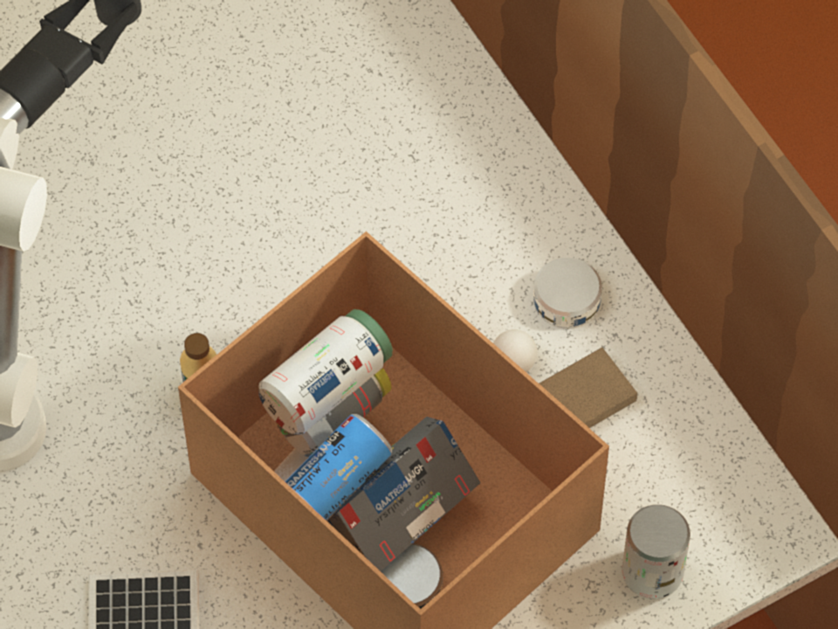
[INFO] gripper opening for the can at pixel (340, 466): 0.2 feet
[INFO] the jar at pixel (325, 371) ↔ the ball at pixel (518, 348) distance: 1.0 feet
